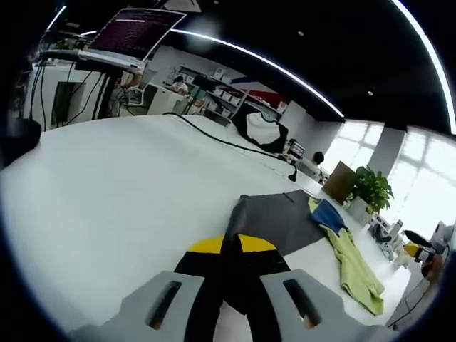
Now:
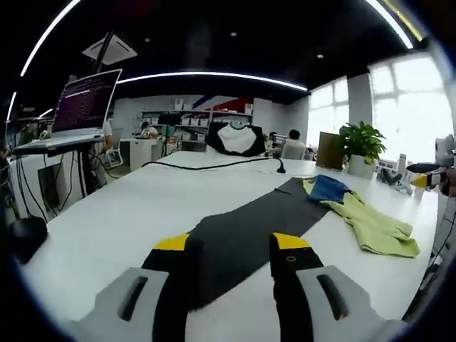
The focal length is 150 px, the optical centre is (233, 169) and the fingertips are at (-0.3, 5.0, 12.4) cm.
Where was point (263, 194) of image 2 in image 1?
[271, 192]
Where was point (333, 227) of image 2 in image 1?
[323, 255]
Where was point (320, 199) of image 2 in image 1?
[320, 223]
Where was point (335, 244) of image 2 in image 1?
[323, 272]
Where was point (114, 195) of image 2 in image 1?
[123, 130]
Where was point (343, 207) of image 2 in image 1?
[337, 240]
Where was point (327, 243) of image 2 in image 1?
[317, 267]
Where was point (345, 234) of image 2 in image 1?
[331, 266]
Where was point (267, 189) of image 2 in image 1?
[276, 189]
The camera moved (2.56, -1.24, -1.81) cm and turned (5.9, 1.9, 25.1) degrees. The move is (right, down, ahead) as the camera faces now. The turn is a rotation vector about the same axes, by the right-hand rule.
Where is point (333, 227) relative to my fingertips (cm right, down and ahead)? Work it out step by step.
In image 1: (323, 255)
Lens distortion: too large to triangulate
Depth ~ 18.9 cm
Right of the camera ~ 16.1 cm
Down from the camera ~ 9.4 cm
From the fingertips = (right, down, depth) - fingertips = (16.1, 9.4, 18.9) - (-0.3, 5.0, 12.4) = (16.4, 4.4, 6.5) cm
Between the fingers? no
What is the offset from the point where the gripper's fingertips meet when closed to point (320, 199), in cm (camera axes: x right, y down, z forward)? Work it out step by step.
In image 1: (320, 223)
Lens distortion: too large to triangulate
Depth ~ 28.7 cm
Right of the camera ~ 19.3 cm
Down from the camera ~ 6.7 cm
From the fingertips = (right, down, depth) - fingertips = (19.3, 6.7, 28.7) - (-0.3, 5.0, 12.4) = (19.6, 1.7, 16.3) cm
Between the fingers? no
